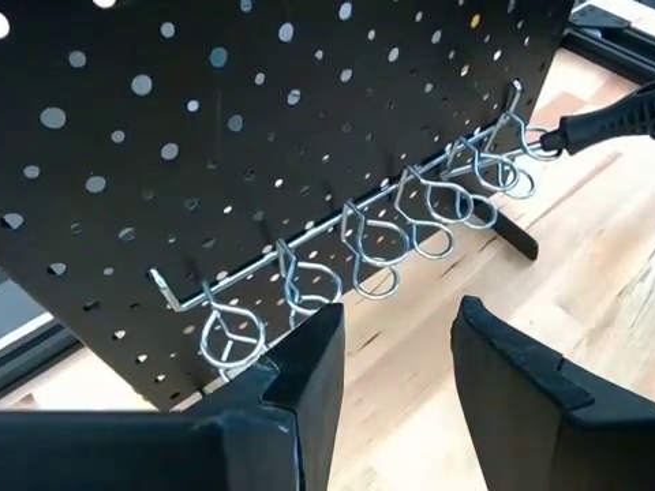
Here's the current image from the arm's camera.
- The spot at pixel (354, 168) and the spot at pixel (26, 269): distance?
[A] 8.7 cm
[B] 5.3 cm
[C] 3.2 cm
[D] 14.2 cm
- D
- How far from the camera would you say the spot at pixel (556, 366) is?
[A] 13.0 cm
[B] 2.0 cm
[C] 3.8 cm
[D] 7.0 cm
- D
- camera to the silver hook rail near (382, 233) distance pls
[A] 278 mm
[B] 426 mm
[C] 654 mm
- A
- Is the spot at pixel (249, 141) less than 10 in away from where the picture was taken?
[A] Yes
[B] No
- A
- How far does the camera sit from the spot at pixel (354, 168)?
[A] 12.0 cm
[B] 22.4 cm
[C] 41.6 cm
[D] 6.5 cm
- B
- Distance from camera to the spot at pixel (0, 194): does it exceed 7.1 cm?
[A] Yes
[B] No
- A
